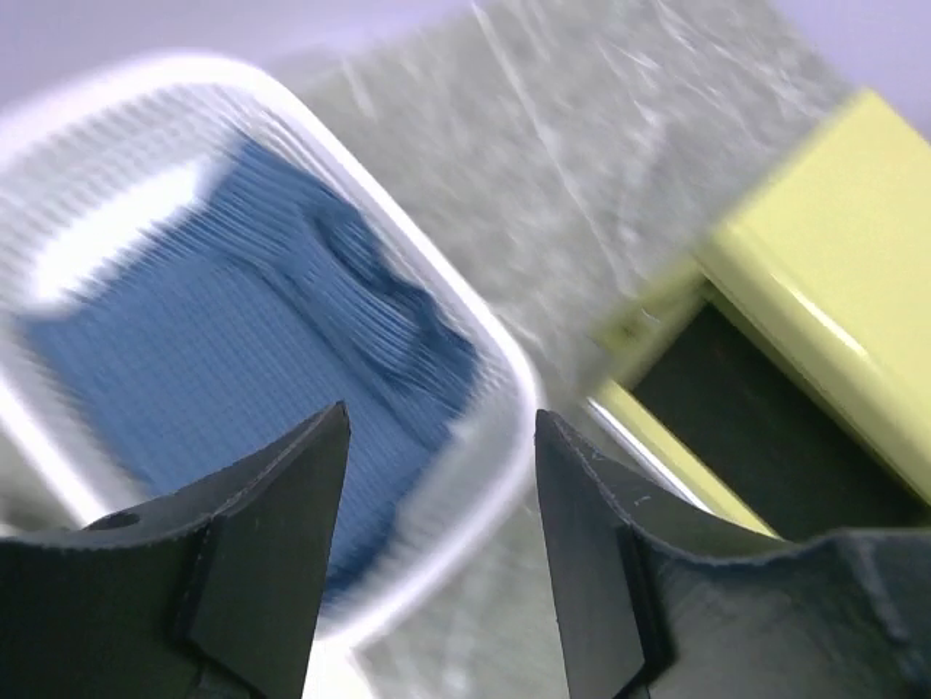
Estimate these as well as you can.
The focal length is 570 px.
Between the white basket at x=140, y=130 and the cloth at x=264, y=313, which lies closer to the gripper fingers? the cloth
